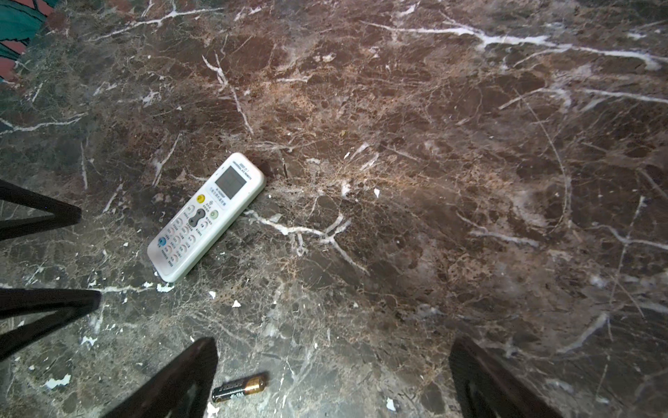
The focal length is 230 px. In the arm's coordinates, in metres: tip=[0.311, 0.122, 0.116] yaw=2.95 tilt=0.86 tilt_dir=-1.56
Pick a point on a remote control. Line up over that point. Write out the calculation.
Remote control: pixel (230, 189)
Where the gripper would land: (358, 332)
Offset right in the image ~ -0.118 m
Offset up in the image ~ 0.122 m
Image right, in the arm's axes = (cos(yaw), sin(yaw)) = (cos(2.95), sin(2.95)) = (-0.982, 0.190)
Image up, in the arm's axes = (-sin(yaw), cos(yaw)) = (-0.190, -0.982)
Move = offset right * image right + offset up * image up = -0.118 * (-0.982, 0.190) + 0.122 * (-0.190, -0.982) = (0.093, -0.142) m
Goal = tip + move = (0.311, 0.122) + (0.093, -0.142) = (0.404, -0.020) m
Distance to move = sqrt(0.093**2 + (-0.142)**2) = 0.170 m
Already lined up (within 0.02 m)? 0.170 >= 0.02, so no
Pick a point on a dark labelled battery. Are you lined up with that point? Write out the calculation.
Dark labelled battery: pixel (244, 386)
Where the gripper would land: (358, 332)
Offset right in the image ~ -0.092 m
Offset up in the image ~ -0.038 m
Image right, in the arm's axes = (cos(yaw), sin(yaw)) = (cos(2.95), sin(2.95)) = (-0.982, 0.190)
Image up, in the arm's axes = (-sin(yaw), cos(yaw)) = (-0.190, -0.982)
Move = offset right * image right + offset up * image up = -0.092 * (-0.982, 0.190) + (-0.038) * (-0.190, -0.982) = (0.098, 0.020) m
Goal = tip + move = (0.311, 0.122) + (0.098, 0.020) = (0.409, 0.142) m
Distance to move = sqrt(0.098**2 + 0.020**2) = 0.100 m
Lined up (within 0.02 m)? 0.100 >= 0.02, so no
